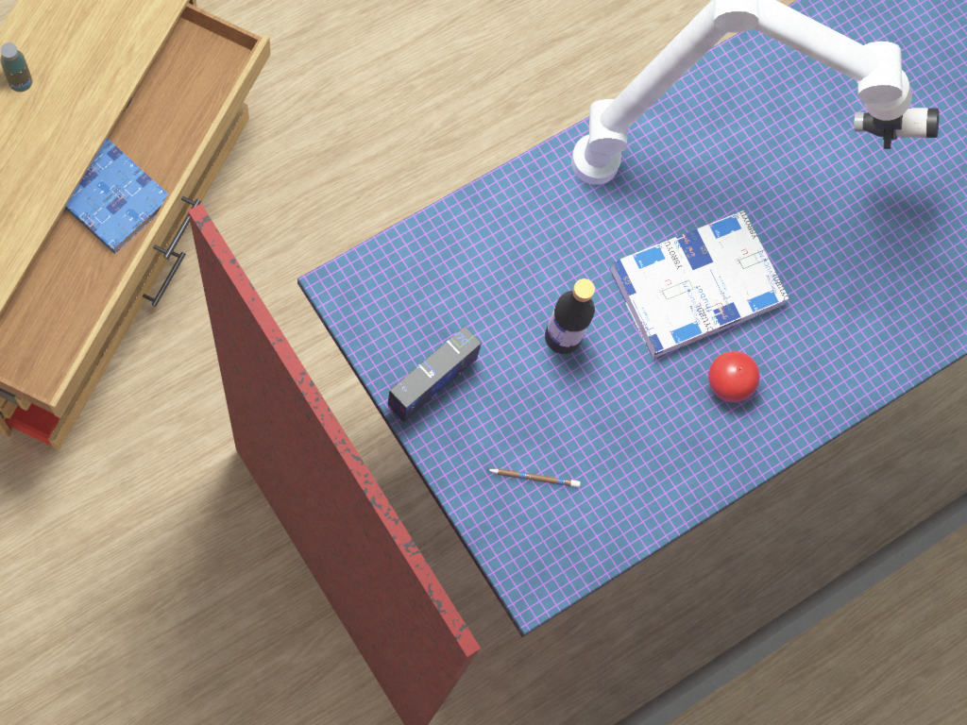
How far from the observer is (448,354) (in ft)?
8.538

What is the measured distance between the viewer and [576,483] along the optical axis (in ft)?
8.664

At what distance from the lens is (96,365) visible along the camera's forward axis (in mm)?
3416

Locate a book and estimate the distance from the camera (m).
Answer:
(698, 284), 2.731 m

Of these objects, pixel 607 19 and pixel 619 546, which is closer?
pixel 619 546

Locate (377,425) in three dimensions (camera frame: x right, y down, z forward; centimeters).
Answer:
(-22.1, 13.1, 352.4)

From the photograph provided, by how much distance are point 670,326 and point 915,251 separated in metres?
0.453

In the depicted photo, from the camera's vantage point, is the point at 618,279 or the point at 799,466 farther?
the point at 799,466

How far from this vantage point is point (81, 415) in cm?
347.3

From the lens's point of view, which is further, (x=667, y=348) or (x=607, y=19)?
(x=607, y=19)

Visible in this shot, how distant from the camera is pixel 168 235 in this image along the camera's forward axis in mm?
3510

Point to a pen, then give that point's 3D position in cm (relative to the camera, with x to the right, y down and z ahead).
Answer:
(535,477), at (8.2, 17.9, 263.8)

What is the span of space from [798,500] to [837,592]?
110.0 centimetres

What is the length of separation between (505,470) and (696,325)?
388 millimetres

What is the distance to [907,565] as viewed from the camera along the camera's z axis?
139.35 inches

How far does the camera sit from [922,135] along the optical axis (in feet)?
8.529

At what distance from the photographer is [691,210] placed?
2.805 m

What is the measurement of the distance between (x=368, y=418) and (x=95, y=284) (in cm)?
65.9

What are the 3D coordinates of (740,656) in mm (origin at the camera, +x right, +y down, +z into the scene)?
(367, 420, 2418)
